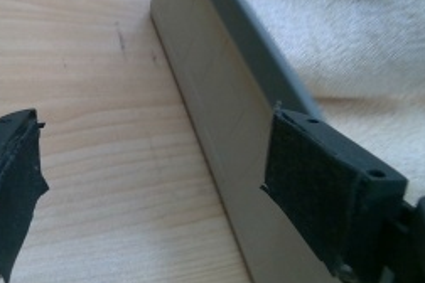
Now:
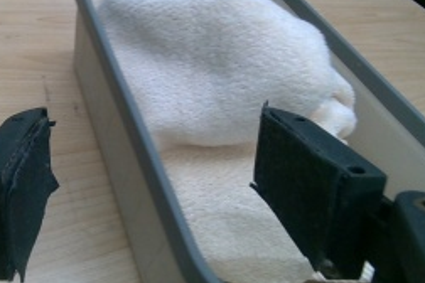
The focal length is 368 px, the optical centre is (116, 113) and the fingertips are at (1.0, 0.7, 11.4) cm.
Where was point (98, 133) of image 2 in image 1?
[182, 87]
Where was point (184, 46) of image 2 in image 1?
out of view
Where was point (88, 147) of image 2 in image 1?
[171, 101]
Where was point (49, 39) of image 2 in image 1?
out of view
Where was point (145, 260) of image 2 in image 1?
[246, 233]
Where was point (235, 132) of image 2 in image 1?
[385, 77]
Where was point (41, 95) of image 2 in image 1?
[115, 41]
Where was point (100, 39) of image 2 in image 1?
out of view
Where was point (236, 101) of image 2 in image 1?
[397, 34]
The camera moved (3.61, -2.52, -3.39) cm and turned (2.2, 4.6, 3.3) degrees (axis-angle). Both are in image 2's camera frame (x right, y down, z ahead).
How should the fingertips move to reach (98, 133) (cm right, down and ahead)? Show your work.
Match in image 1: (182, 87)
Lens distortion: small
Corrected for the turn = (182, 87) rotated by (-2.2, -4.6, -3.3) degrees = (151, 99)
Disparity in x = 151 - 98 = 53 px
Pixels from centre = 151 - 116 = 35 px
Depth = (focal length * move right - pixels from centre * move ahead) / disparity = (368 * 3.61 - 35 * (-3.39)) / 53 = (1328.48 - (-118.65)) / 53 = 1447.13 / 53 = 27.3 cm
Right of the camera = (x - centre x) * depth / focal length = (98 - 116) * 27.3 / 368 = -1.3 cm
Down from the camera = (y - centre y) * depth / focal length = (133 - 113) * 27.3 / 368 = 1.5 cm
Offset = (right, down, depth) - fingertips = (-1.3, 1.5, 27.3) - (1.0, 0.7, 11.4) = (-2.3, 0.8, 15.9) cm
Between the fingers? no
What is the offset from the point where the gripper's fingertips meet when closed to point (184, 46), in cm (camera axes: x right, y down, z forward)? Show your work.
Match in image 1: out of view, so can't triangulate
Depth by eye: about 20.4 cm
Right of the camera = (x - centre x) * depth / focal length = (184 - 116) * 20.4 / 368 = 3.8 cm
Down from the camera = (y - centre y) * depth / focal length = (46 - 113) * 20.4 / 368 = -3.7 cm
Offset = (right, down, depth) - fingertips = (3.8, -3.7, 20.4) - (1.0, 0.7, 11.4) = (2.8, -4.4, 9.0) cm
Between the fingers? no
